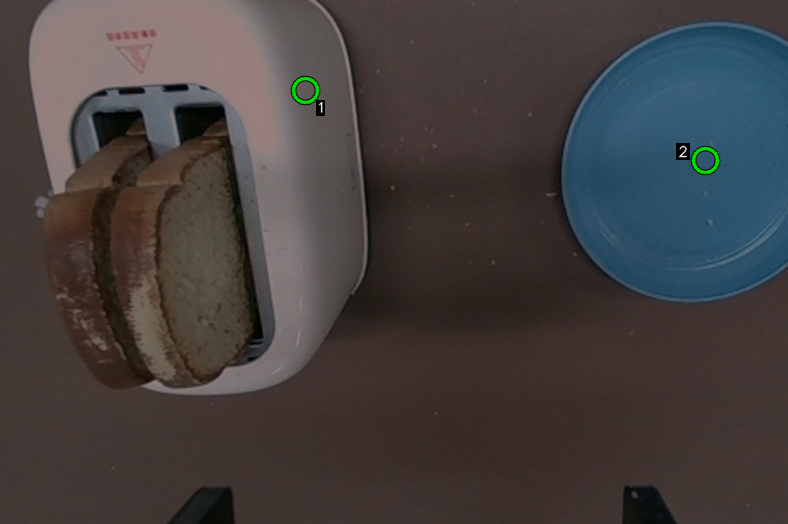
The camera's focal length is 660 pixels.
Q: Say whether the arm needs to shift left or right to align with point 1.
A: left
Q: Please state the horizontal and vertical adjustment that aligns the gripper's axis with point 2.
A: 0.179 m to the right, 0.100 m up
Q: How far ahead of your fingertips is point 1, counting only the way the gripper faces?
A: ~0.194 m
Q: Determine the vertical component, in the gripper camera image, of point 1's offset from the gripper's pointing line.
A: 0.130 m up
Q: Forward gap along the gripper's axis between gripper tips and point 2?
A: ~0.324 m
